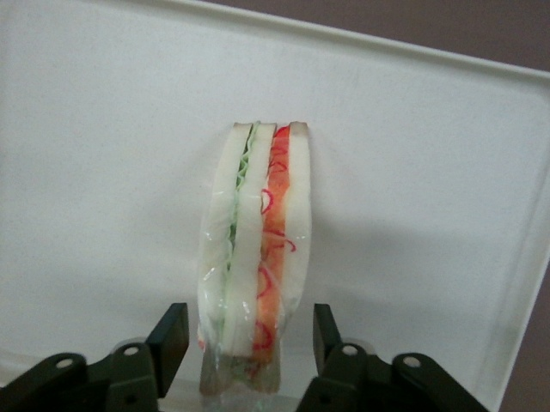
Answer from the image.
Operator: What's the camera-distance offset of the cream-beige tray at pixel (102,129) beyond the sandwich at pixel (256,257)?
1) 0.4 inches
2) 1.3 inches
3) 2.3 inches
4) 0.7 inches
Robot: 3
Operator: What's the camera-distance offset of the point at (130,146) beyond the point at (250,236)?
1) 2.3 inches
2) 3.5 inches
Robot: 1
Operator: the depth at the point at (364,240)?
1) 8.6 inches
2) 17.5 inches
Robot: 1
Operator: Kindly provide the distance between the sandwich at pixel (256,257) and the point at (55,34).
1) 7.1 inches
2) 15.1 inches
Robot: 1
